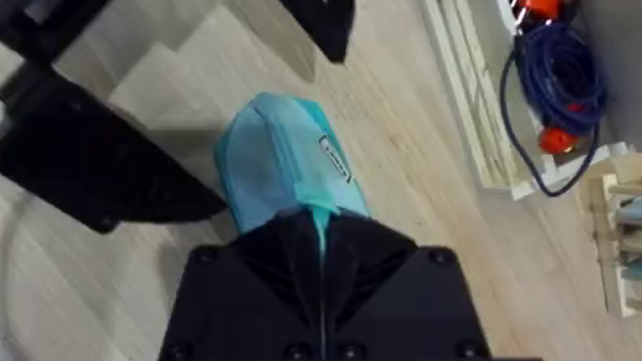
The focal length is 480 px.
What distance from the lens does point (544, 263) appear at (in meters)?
0.412

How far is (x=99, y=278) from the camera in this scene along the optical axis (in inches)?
12.05

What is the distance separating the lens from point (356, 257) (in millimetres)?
171

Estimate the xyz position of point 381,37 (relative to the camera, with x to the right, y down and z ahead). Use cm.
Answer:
(4.5, -10.6, 36.0)

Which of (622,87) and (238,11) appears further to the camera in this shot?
(622,87)

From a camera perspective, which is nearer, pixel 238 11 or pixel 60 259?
pixel 60 259

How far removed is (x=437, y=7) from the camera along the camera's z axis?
14.35 inches

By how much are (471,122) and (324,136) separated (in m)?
0.171

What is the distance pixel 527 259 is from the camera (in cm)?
40.6

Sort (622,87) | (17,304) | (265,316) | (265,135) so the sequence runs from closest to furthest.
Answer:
(265,316), (265,135), (17,304), (622,87)

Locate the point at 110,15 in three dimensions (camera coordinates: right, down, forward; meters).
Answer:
(-0.132, -0.104, 0.304)

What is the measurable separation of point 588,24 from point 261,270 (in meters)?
0.326

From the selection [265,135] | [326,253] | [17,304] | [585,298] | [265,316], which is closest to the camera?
[265,316]

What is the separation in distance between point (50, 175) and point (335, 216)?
0.356 ft

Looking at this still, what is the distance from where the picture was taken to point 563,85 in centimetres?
37.4

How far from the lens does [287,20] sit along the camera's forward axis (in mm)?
338

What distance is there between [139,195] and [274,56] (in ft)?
0.545

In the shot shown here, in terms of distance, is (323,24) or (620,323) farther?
(620,323)

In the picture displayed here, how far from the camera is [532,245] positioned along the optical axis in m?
0.407

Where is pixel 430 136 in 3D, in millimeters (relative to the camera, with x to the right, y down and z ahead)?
(85, -34, 375)

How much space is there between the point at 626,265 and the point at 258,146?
355 millimetres

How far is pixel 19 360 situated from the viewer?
293mm

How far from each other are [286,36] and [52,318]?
238 mm
